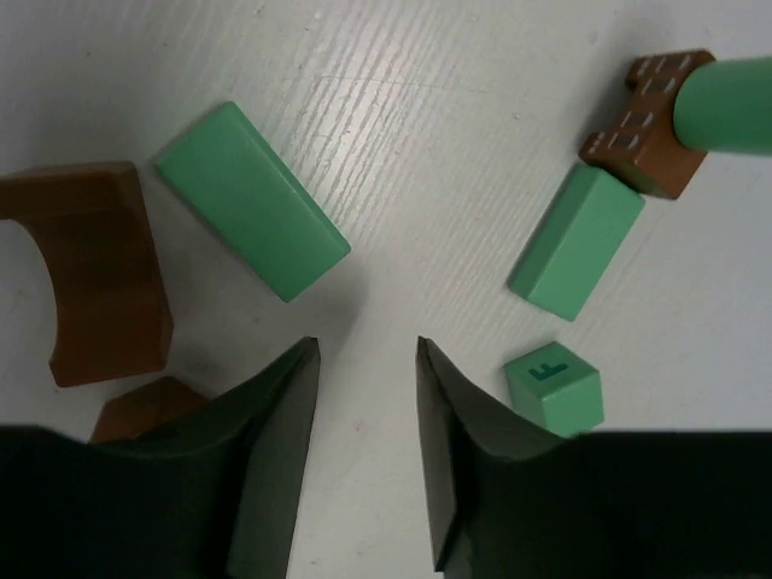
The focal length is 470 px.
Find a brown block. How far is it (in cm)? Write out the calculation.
Position in the image: (81, 211)
Edges: (62, 168), (112, 378)
Apparent span = sqrt((112 - 62)^2 + (378 - 168)^2) = 216 px
Real span: about 5.9 cm
Depth = focal length * real span / apparent span = 470 * 5.9 / 216 = 12.8 cm
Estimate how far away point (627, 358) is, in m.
0.241
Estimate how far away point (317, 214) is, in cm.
15.6
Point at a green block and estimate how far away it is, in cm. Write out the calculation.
Position in the image: (223, 168)
Edges: (190, 129), (314, 280)
Apparent span = sqrt((314 - 190)^2 + (280 - 129)^2) = 195 px
Real span: about 5.9 cm
Depth = focal length * real span / apparent span = 470 * 5.9 / 195 = 14.2 cm
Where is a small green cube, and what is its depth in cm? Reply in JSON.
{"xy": [556, 392], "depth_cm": 19.5}
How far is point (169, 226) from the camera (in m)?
0.155
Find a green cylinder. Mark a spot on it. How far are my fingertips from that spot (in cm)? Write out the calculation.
Where the fingertips would meet: at (366, 349), depth: about 14.9 cm
Green cylinder: at (721, 113), depth: about 14.7 cm
Forward = object depth - fingertip depth = 14.7 - 14.9 = -0.2 cm
Right of the fingertips: about 11.2 cm
Down from the fingertips: about -7.4 cm
Total distance = sqrt(forward^2 + right^2 + down^2) = sqrt((-0.2)^2 + 11.2^2 + (-7.4)^2) = 13.4 cm
